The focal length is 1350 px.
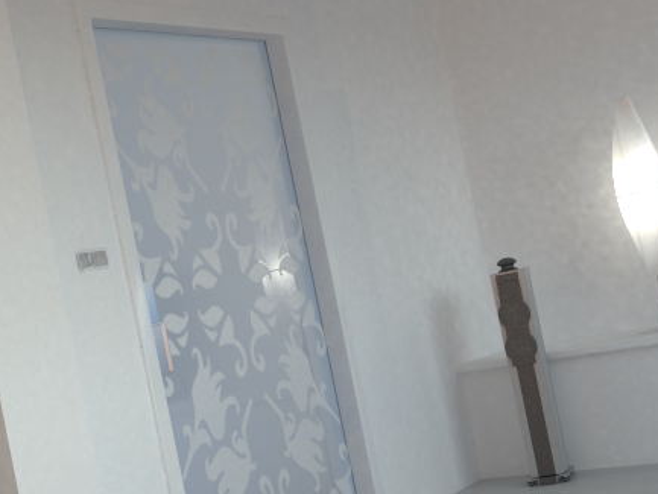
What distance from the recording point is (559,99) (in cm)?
783

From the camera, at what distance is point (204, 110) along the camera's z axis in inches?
242

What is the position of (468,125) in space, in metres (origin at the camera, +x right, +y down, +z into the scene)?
(0.82, -0.72, 8.12)

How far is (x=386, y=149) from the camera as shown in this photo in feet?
24.1

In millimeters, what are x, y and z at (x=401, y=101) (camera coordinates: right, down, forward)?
(399, -811, 7615)

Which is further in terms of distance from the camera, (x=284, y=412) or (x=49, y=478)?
(x=284, y=412)

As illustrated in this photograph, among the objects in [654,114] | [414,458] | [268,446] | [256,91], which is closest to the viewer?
[268,446]

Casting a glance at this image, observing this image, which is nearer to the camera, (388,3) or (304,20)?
(304,20)

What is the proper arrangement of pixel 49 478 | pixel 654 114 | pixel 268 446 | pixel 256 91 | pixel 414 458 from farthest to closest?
pixel 654 114 → pixel 414 458 → pixel 256 91 → pixel 268 446 → pixel 49 478

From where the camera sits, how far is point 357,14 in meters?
7.37

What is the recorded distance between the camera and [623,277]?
7.72m

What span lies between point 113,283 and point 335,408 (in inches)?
68.8

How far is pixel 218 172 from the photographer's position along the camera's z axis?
6.15m

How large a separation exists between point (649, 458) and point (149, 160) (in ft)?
10.3

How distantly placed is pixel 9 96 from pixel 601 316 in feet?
13.8

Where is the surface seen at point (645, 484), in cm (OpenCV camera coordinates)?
(150, 113, 657)

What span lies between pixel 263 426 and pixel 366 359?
88 cm

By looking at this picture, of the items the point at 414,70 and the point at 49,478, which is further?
the point at 414,70

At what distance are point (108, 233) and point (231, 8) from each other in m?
1.55

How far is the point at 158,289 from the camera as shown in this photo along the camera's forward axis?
18.5 ft

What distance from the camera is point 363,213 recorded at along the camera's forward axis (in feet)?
23.0

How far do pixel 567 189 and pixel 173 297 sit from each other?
2.99 m

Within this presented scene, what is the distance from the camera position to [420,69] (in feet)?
25.9
